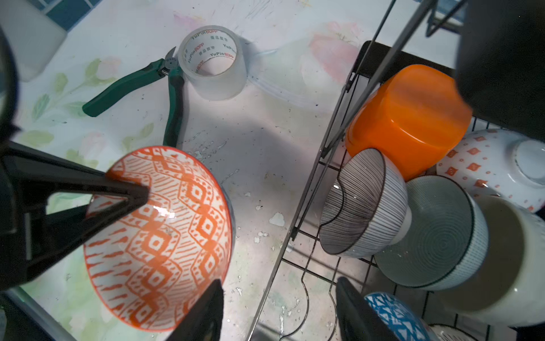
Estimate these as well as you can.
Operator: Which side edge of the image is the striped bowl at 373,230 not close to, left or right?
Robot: left
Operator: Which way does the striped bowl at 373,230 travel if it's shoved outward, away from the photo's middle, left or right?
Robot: right
